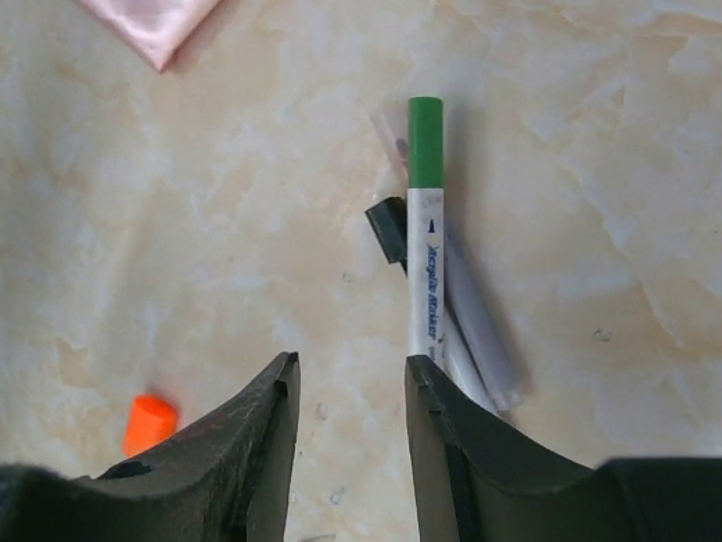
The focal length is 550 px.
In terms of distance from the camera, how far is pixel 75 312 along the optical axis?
0.320 metres

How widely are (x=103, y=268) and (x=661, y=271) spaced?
0.274 meters

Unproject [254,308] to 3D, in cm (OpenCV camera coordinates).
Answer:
(-5.0, 1.7, 25.4)

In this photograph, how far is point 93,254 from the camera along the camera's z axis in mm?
306

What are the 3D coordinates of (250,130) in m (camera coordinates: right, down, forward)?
(-0.050, -0.063, 0.245)

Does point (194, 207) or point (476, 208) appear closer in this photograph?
point (476, 208)

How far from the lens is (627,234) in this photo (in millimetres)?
175

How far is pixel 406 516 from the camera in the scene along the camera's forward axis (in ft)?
0.735

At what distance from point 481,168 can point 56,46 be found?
0.840ft

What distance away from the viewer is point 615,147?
0.175m

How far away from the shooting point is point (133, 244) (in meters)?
0.290

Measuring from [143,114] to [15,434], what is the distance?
24.3cm

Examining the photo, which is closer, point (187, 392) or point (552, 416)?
point (552, 416)

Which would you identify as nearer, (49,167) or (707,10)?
(707,10)

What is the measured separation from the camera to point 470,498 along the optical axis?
0.211 ft

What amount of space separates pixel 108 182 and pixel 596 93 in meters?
0.244

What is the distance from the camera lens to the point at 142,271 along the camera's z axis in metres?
0.288
